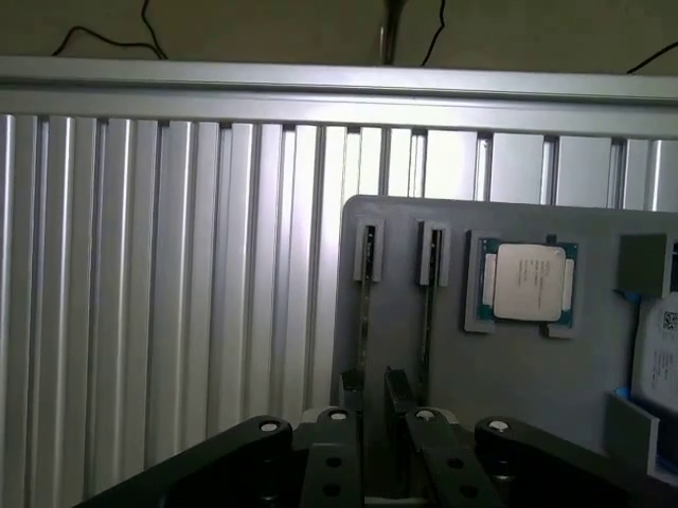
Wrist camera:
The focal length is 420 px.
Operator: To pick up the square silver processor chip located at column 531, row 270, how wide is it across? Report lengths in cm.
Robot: 3.7 cm
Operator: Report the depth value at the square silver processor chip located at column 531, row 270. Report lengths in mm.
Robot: 230 mm
